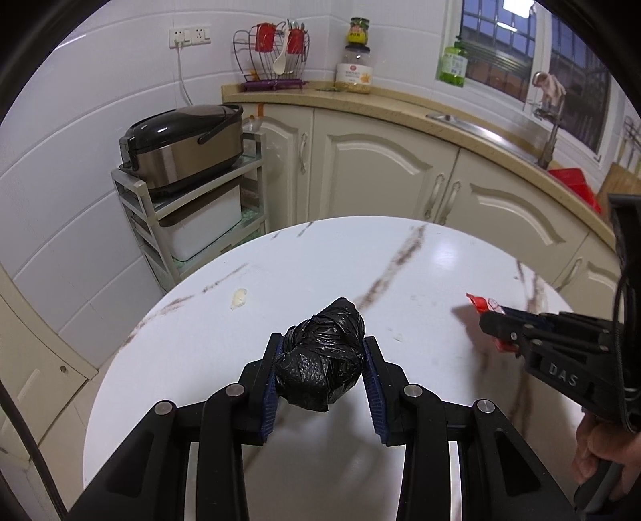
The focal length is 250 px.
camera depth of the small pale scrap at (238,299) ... 0.216 meters
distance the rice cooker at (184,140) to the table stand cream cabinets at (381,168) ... 0.544 meters
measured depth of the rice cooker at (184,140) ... 0.505 meters
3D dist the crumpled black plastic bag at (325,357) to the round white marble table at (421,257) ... 0.207 meters
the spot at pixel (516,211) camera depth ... 0.505 meters
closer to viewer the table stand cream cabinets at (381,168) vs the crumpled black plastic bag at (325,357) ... the crumpled black plastic bag
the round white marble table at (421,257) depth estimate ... 0.270 meters
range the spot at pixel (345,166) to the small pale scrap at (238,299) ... 0.651 meters
